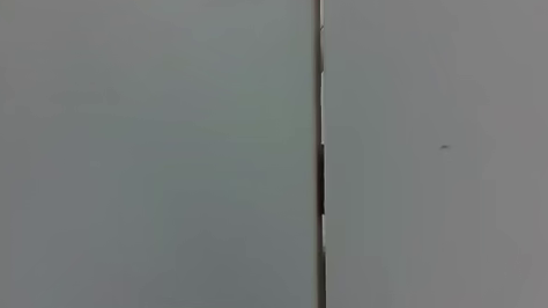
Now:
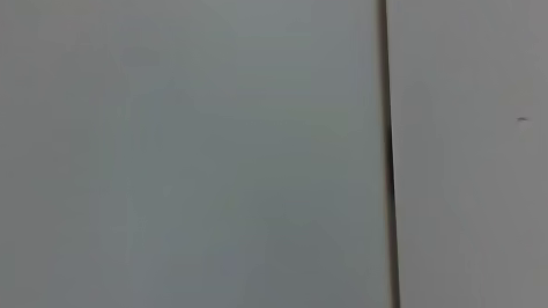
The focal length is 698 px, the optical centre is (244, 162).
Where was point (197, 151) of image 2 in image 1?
[121, 166]
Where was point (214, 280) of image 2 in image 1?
[131, 302]
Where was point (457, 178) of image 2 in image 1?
[383, 201]
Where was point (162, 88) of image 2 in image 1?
[87, 100]
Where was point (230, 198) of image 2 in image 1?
[155, 216]
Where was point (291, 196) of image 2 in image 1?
[220, 215]
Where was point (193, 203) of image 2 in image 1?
[114, 220]
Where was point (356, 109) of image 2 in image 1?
[289, 131]
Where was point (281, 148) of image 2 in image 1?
[211, 167]
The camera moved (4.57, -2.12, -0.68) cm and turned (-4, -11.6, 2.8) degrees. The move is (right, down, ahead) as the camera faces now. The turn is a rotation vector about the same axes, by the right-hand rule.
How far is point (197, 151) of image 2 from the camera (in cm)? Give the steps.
Match in image 1: (121, 166)
Lens distortion: small
Corrected for the turn = (121, 166) rotated by (4, 11.6, -2.8) degrees = (263, 120)
Disparity in x = 263 - 197 = 66 px
Pixels from centre = 263 - 244 = 19 px
Depth = (focal length * move right - pixels from centre * move ahead) / disparity = (698 * 4.57 - 19 * (-0.68)) / 66 = (3189.86 - (-12.92)) / 66 = 3202.78 / 66 = 48.5 cm
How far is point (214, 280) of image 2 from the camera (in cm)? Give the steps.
Match in image 1: (131, 302)
Lens distortion: small
Corrected for the turn = (131, 302) rotated by (4, 11.6, -2.8) degrees = (279, 252)
Disparity in x = 279 - 214 = 65 px
Pixels from centre = 279 - 244 = 35 px
Depth = (focal length * move right - pixels from centre * move ahead) / disparity = (698 * 4.57 - 35 * (-0.68)) / 65 = (3189.86 - (-23.8)) / 65 = 3213.66 / 65 = 49.4 cm
